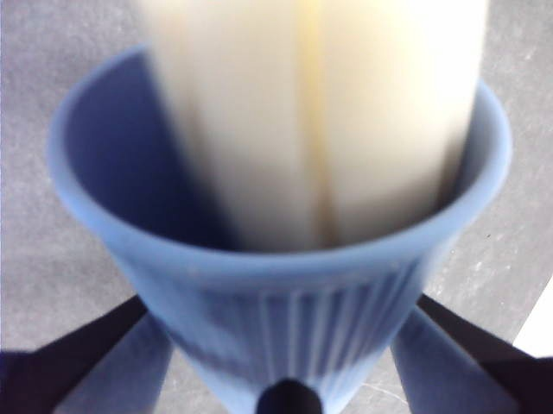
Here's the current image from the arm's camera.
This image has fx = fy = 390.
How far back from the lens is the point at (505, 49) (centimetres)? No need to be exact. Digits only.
28
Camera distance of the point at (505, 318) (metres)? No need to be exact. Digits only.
0.62
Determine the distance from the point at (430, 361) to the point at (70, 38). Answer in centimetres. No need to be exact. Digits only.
15
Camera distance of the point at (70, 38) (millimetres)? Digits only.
132
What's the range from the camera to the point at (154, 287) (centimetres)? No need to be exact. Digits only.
6
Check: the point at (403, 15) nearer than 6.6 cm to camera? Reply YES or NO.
NO
